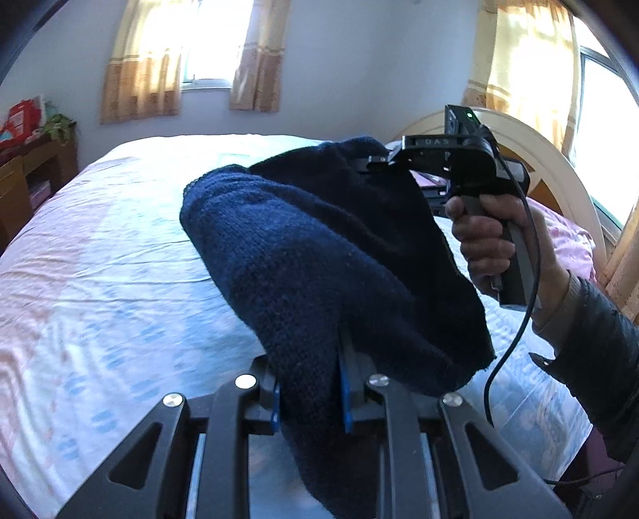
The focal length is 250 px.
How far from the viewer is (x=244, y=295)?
0.099m

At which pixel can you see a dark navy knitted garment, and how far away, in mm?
(320, 248), 113 mm

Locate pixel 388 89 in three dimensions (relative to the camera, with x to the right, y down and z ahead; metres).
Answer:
(0.689, -1.646, 1.652)

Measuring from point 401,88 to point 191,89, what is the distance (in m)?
1.716

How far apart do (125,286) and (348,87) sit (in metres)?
2.313

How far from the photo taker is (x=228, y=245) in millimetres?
112

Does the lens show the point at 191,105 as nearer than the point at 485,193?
No

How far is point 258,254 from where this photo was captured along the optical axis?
102mm

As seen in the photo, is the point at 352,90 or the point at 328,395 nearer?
the point at 328,395

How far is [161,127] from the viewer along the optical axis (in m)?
1.419

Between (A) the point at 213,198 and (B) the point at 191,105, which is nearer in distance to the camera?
(A) the point at 213,198

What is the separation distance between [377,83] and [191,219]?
2.494 m

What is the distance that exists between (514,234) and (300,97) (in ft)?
6.971

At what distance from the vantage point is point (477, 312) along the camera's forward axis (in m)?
0.179

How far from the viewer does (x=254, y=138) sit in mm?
1072

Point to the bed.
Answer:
[100, 280]

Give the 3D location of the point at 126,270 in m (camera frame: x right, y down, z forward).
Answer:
(-0.271, -0.003, 0.281)

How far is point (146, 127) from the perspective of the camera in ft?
4.433

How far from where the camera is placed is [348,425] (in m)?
0.066
